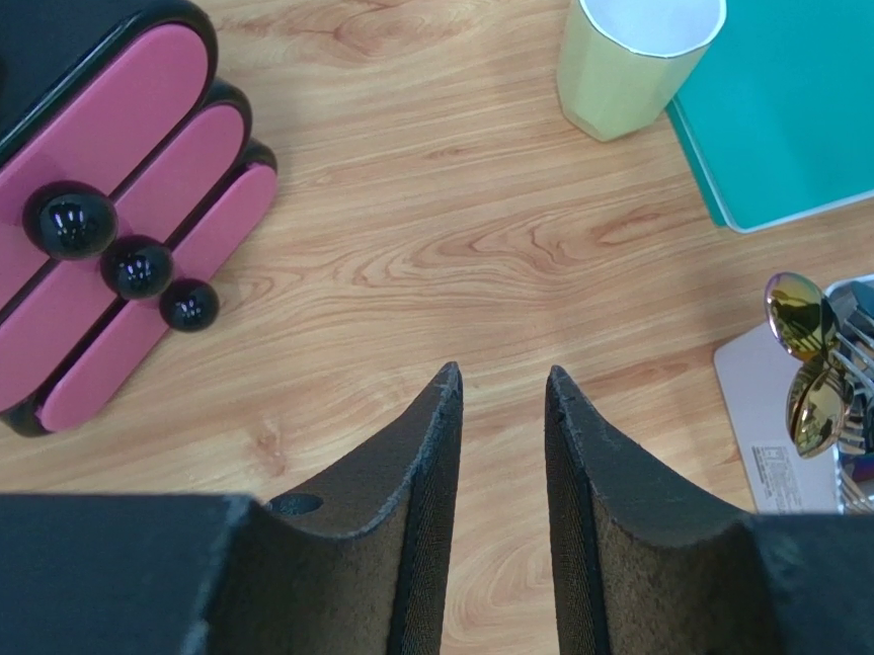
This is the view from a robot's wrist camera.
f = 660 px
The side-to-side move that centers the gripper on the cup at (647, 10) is 8.6 centimeters to the right.
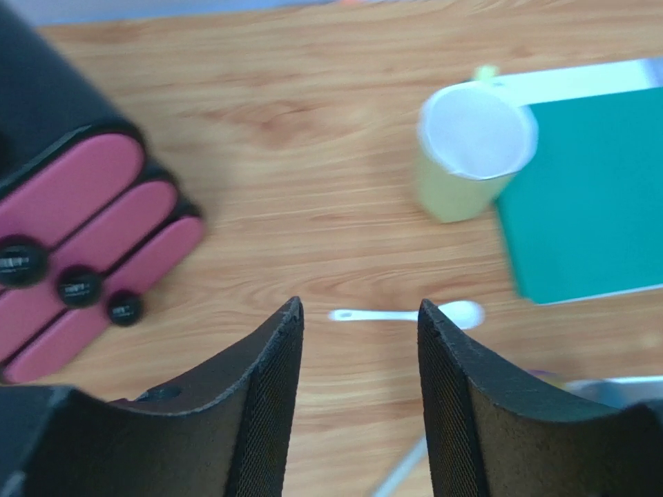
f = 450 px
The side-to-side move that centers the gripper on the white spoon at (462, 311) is 8.6 centimeters to the right.
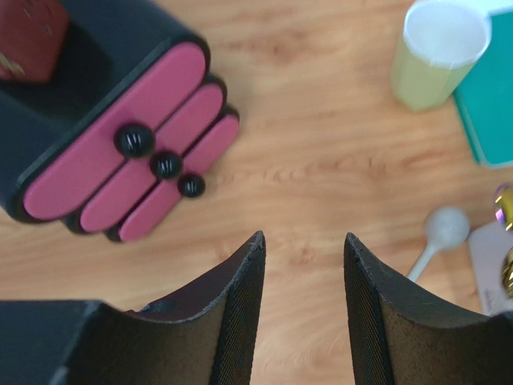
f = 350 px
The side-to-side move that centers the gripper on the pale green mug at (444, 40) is 15.3 centimeters to the right.
